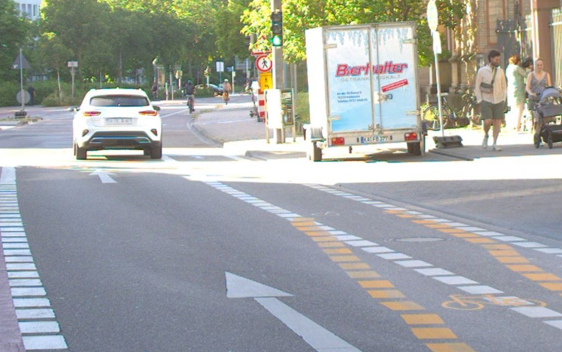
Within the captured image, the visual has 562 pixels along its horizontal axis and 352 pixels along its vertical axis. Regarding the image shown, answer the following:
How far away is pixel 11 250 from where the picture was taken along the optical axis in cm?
1788

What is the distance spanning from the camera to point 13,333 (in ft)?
39.0

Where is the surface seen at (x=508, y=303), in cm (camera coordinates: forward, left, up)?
(1329, -159, -88)

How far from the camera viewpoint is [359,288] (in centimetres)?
1443

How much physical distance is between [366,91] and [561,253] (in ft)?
60.5

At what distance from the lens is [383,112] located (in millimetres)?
35274

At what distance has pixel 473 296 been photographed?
13815mm

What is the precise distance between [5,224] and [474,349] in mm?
10930

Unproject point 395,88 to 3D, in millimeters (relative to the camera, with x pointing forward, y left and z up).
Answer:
(35259, -2138, 1606)

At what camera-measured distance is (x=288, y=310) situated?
1301 cm

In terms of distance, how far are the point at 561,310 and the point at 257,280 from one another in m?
2.91

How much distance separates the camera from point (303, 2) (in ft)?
149

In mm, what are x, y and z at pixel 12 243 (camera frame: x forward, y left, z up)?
(18512, 2605, -647)

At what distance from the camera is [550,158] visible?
106 feet

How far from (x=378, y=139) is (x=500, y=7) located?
12510mm

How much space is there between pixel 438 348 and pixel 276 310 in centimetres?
230

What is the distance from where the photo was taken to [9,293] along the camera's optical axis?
14.2 metres
